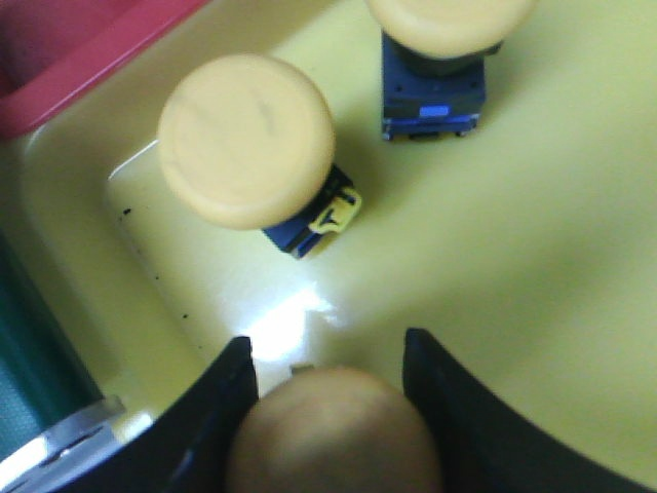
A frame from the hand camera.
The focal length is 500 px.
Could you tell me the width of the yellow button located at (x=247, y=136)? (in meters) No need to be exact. Around 0.04 meters across.
